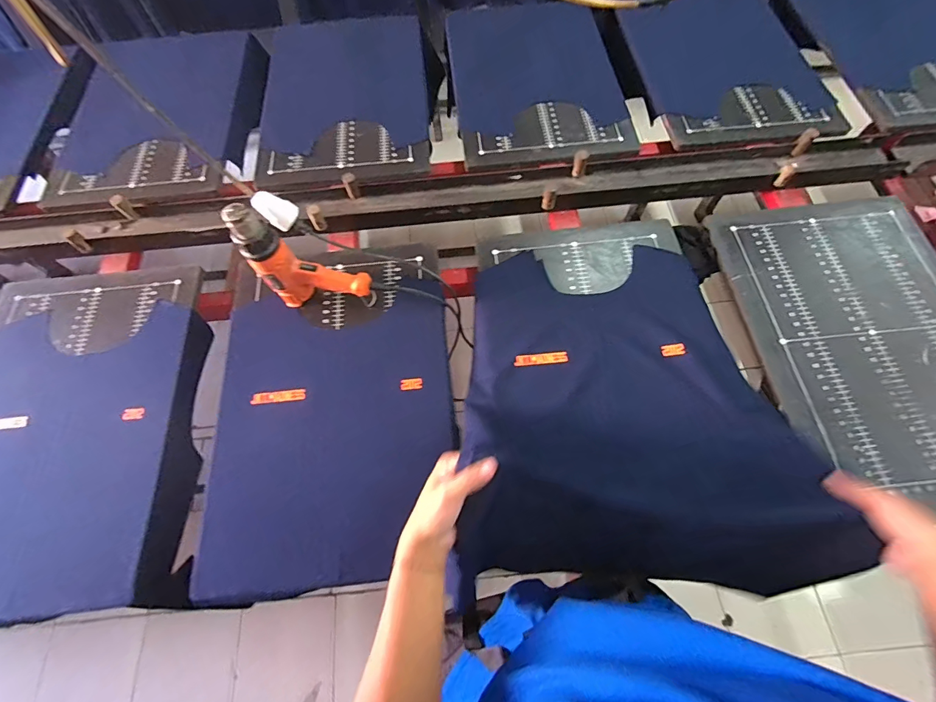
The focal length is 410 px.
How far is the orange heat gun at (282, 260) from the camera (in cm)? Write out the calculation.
Edge pixels: (220, 214), (375, 302)
Actual size ≈ 30.5 cm
Apparent size = √((375 − 220)² + (302 − 214)²) = 178 px
Depth = focal length × actual size / apparent size = 410 × 30.5 / 178 = 70.3 cm
